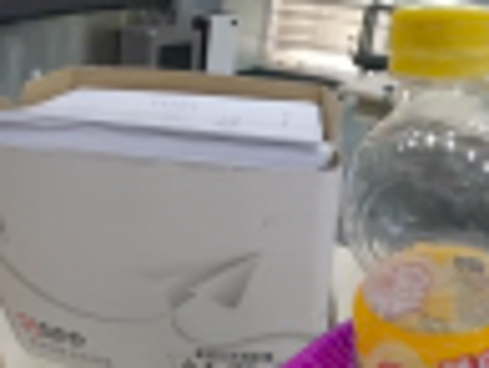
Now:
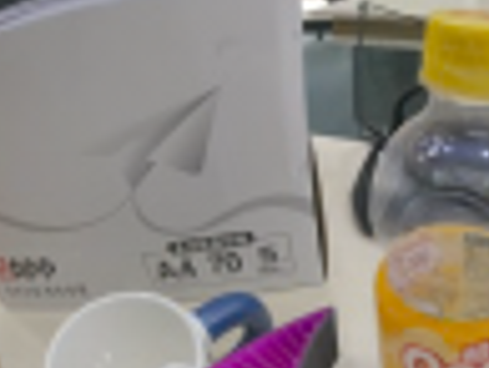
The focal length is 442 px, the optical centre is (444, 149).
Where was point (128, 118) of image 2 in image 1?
[175, 257]
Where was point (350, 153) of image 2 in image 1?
[359, 267]
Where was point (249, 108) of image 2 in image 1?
[284, 269]
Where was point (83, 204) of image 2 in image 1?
[123, 306]
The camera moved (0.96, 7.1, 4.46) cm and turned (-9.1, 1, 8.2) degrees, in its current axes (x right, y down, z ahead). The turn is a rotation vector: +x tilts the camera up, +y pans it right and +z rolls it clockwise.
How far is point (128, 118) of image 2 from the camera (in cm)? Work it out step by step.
Same point in image 1: (175, 257)
Lens distortion: too large to triangulate
Estimated depth ≈ 19.6 cm
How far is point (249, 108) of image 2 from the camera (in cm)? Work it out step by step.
Same point in image 1: (284, 269)
Lens distortion: too large to triangulate
Estimated depth ≈ 22.5 cm
